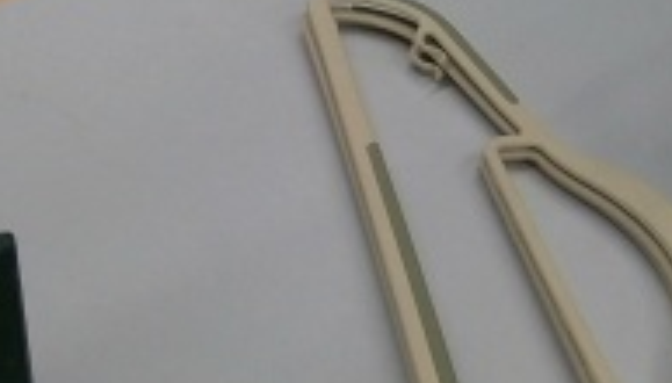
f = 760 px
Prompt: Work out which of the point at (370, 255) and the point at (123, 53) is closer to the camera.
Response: The point at (370, 255)

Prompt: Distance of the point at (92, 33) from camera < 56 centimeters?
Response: Yes

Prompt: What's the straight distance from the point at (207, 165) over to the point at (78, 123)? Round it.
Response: Around 7 centimeters

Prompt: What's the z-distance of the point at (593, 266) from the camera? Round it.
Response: Around 30 centimeters

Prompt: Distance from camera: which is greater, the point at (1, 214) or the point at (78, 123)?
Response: The point at (78, 123)

